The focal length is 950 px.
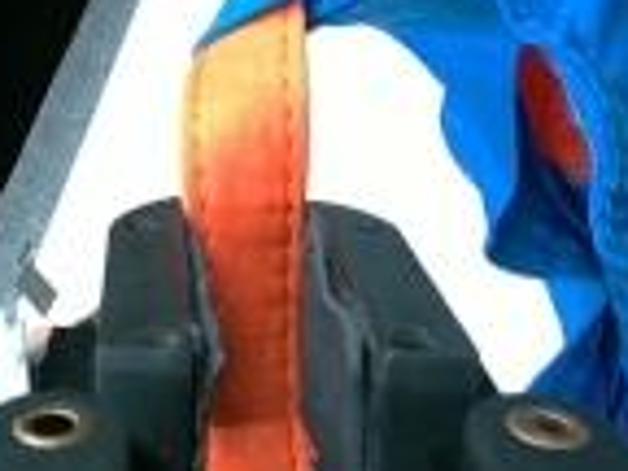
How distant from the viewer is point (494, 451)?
72mm

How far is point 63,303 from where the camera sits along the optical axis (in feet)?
2.057

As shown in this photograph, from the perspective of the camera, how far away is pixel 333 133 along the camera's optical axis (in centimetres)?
52.7

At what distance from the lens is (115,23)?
1314mm

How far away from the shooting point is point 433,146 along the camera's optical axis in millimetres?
490

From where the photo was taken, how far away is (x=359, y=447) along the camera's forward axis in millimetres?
83

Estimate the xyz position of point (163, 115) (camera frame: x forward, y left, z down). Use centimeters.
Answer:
(60.7, 9.9, -7.8)

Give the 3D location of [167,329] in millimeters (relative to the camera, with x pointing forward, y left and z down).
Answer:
(79, 12, 8)

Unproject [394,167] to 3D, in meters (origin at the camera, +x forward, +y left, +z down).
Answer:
(0.501, -0.039, -0.035)

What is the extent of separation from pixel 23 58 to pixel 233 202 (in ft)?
4.253

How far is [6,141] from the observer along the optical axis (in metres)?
1.374

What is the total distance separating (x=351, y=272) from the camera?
0.092 metres

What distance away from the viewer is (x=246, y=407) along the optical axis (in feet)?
0.380

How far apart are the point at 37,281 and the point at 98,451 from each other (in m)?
0.607
